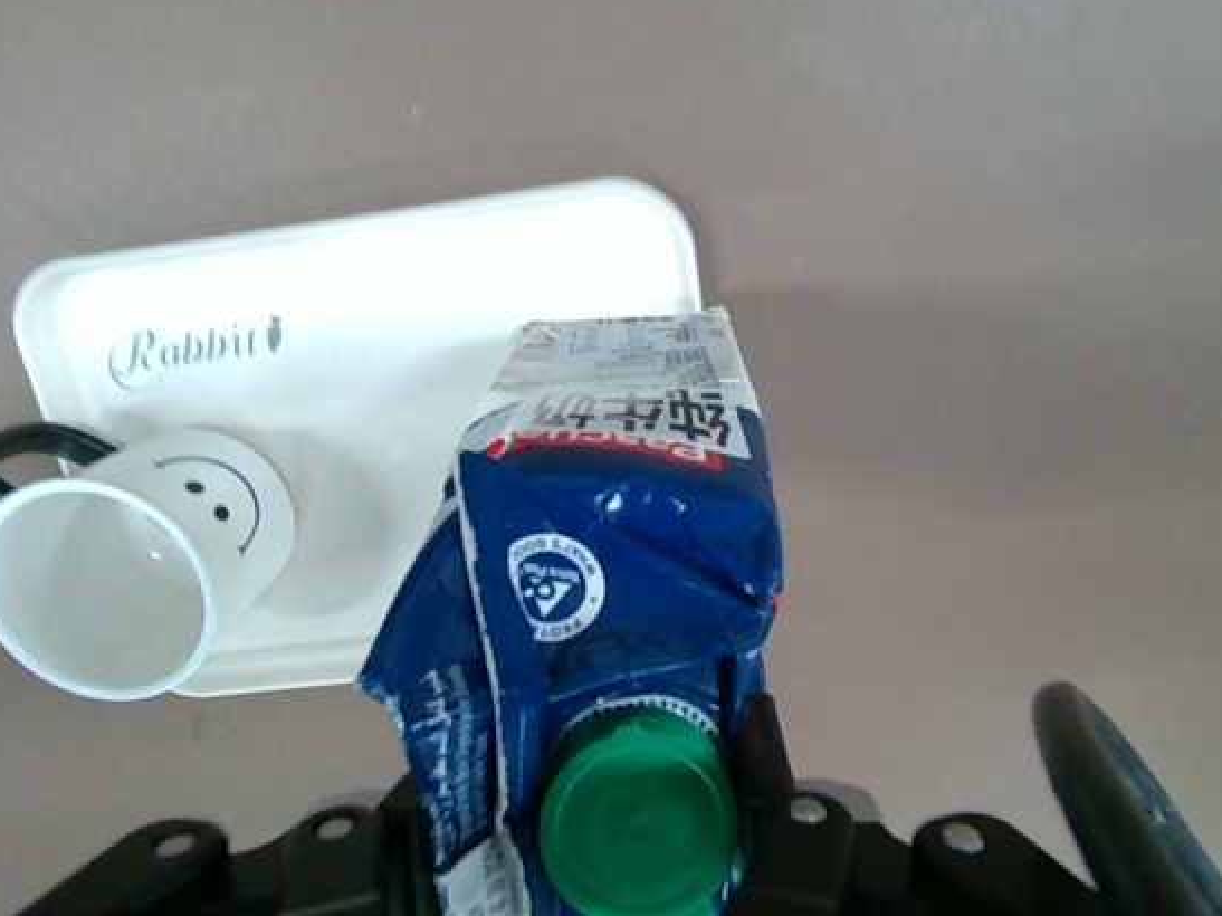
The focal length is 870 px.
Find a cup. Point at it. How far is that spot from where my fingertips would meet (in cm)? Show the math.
Where the fingertips would meet: at (613, 736), depth: about 16.4 cm
Cup: at (112, 573), depth: about 39.8 cm
Ahead = object depth - fingertip depth = 39.8 - 16.4 = 23.4 cm
Right of the fingertips: about -24.8 cm
Down from the fingertips: about 1.1 cm
Straight-line distance = sqrt(ahead^2 + right^2 + down^2) = sqrt(23.4^2 + (-24.8)^2 + 1.1^2) = 34.1 cm
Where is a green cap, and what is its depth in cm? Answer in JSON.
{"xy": [637, 809], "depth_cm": 12.9}
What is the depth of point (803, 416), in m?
0.399
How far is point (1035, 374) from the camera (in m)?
0.390
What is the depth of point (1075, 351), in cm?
38.6
